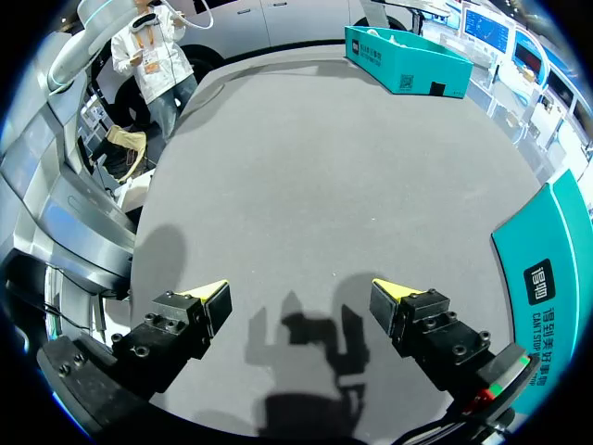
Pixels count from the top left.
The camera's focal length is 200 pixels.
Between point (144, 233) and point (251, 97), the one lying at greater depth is point (251, 97).
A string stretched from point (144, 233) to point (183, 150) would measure 8 inches.
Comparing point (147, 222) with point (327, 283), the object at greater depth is point (147, 222).
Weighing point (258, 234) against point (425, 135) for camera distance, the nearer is point (258, 234).
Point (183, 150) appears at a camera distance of 15 inches.
